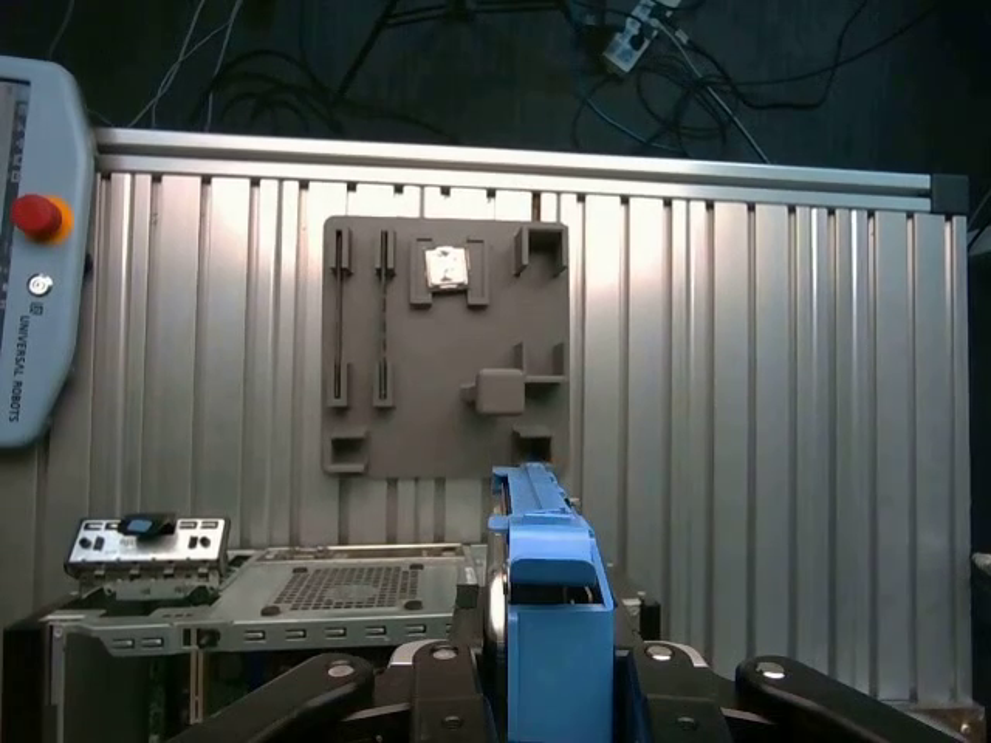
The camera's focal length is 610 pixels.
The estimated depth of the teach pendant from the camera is 45.9 cm.
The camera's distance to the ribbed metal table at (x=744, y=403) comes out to 55.4 cm.
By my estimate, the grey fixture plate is 51.7 cm from the camera.
